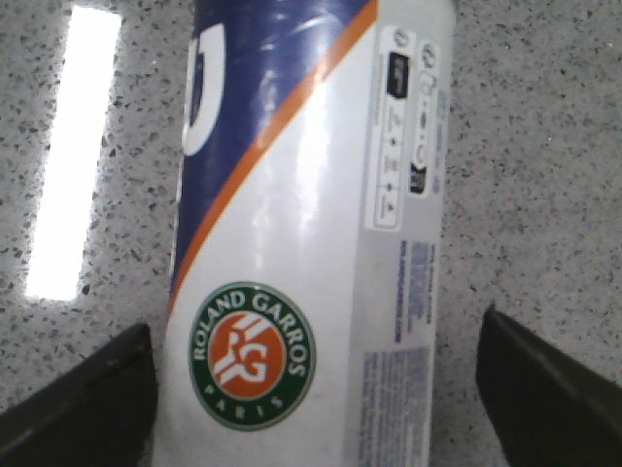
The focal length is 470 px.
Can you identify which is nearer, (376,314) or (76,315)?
(376,314)

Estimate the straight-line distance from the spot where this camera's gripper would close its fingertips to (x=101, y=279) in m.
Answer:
0.072

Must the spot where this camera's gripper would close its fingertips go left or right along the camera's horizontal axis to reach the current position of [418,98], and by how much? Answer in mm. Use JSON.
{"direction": "right", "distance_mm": 20}

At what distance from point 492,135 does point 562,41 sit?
0.053m

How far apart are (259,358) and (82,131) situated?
0.099 metres

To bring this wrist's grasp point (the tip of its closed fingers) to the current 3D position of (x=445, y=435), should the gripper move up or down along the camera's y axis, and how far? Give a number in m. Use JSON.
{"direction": "down", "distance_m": 0.046}

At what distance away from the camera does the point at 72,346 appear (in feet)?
0.467

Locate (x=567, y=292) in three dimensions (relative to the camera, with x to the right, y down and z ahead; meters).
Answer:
(0.102, 0.028, 0.194)

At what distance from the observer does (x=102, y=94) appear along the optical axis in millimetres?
146

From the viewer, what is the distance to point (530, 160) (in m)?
0.191

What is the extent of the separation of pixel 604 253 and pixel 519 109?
70 mm

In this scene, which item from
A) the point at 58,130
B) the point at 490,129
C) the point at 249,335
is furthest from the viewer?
the point at 490,129

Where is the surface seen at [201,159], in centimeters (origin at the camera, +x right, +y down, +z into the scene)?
(-2.1, -1.2, 8.9)

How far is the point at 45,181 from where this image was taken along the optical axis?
141 mm

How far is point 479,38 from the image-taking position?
185 mm

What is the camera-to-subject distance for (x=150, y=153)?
0.490 ft

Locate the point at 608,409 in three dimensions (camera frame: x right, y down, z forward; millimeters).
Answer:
(45, 29, 74)

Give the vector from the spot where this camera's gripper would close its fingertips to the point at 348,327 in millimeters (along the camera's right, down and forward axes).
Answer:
(5, -13, -32)

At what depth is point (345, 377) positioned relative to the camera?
85 millimetres

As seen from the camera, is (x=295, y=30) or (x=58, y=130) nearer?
(x=295, y=30)

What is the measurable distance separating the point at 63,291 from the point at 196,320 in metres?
0.076

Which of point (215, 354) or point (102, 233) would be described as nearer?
point (215, 354)

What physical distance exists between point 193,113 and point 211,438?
0.199 feet

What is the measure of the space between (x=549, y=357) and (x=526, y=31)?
149 mm

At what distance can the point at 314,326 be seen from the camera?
0.084 meters

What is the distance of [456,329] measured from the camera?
0.179 m

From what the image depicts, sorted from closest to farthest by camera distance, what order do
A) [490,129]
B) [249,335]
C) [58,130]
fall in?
[249,335]
[58,130]
[490,129]
